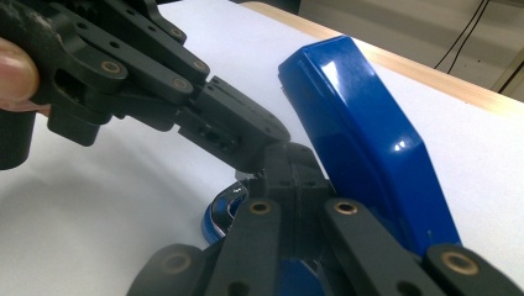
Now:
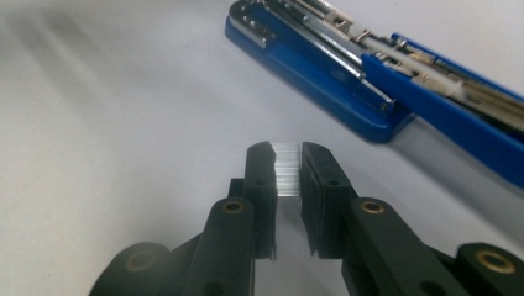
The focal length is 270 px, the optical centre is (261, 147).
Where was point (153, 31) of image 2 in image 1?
[100, 224]
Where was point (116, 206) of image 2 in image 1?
out of view
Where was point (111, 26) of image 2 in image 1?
[38, 212]
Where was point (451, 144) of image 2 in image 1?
out of view
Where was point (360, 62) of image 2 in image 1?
out of view
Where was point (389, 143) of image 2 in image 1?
out of view
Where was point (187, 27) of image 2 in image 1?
[149, 218]
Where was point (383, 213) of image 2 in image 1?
on the gripper
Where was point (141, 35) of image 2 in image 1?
[81, 231]
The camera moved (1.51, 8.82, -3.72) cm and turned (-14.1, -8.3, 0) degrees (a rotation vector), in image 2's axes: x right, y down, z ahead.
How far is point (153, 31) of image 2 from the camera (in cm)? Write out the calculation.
In image 1: (100, 224)
Lens distortion: small
Without the rotation = (100, 224) rotated by (14.1, 8.3, 0) degrees = (154, 153)
Disparity in y = 153 - 31 = 122 px
Pixels from centre = 153 - 147 = 6 px
Depth = (focal length × move down - pixels from centre × move ahead) / disparity = (270 × 8.82 - 6 × (-3.72)) / 122 = (2381.4 - (-22.32)) / 122 = 2403.72 / 122 = 19.7 cm
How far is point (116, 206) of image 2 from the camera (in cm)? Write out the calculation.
In image 1: out of view, so can't triangulate
Estimated depth ≈ 12.3 cm
